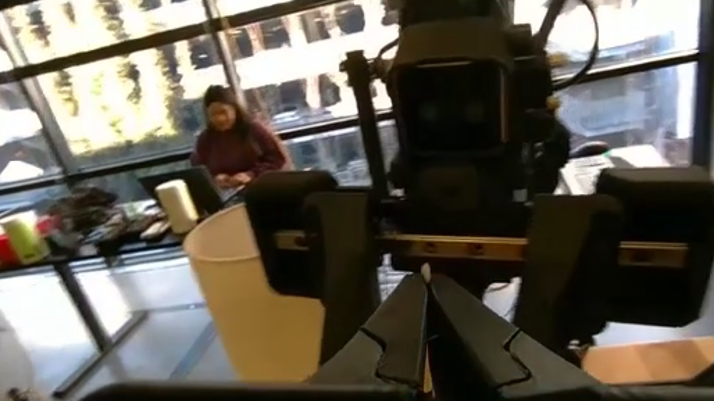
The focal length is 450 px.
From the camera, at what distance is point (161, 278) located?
356.3 cm

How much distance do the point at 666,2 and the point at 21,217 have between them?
3919mm

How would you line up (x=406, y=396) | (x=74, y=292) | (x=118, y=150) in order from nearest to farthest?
(x=406, y=396) → (x=74, y=292) → (x=118, y=150)

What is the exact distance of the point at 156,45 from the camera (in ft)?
10.814

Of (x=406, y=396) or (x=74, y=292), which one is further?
(x=74, y=292)

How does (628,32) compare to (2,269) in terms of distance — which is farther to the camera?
(628,32)

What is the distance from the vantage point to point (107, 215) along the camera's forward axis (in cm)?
240.6

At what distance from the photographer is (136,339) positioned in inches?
110.44

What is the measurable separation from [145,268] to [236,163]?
6.287ft

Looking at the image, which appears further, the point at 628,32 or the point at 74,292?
the point at 628,32

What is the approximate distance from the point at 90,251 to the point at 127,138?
5.776 feet

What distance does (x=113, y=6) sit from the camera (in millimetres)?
3232

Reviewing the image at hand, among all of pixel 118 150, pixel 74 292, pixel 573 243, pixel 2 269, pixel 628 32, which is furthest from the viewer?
pixel 118 150

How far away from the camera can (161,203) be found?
84.74 inches

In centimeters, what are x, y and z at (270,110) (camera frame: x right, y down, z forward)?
(-64.3, -67.2, 342.0)

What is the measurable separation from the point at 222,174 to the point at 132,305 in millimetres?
1456

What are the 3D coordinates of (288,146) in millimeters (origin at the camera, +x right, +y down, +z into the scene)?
(-520, -411, 3486)

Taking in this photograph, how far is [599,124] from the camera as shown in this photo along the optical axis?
127.08 inches

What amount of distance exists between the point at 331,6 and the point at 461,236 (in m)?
3.238

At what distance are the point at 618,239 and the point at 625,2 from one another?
355.3 centimetres

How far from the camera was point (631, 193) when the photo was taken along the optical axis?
6.01 inches

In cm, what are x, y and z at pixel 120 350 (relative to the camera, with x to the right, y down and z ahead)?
(-141.7, 90.1, 272.5)

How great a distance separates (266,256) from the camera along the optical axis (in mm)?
215
